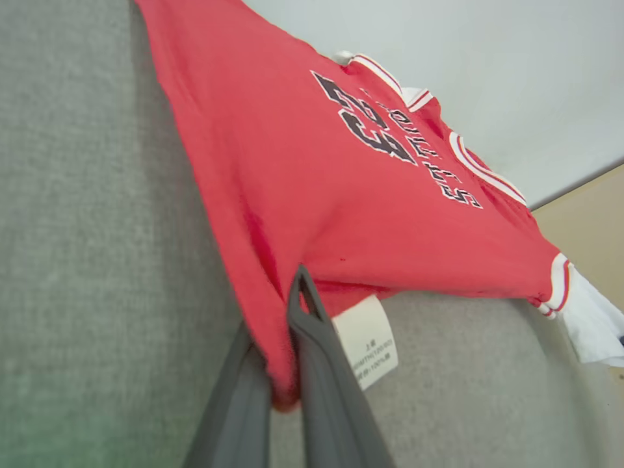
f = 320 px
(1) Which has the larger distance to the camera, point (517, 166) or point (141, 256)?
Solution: point (517, 166)
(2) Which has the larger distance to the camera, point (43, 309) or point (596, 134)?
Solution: point (596, 134)
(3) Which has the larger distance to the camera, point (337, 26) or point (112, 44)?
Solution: point (337, 26)
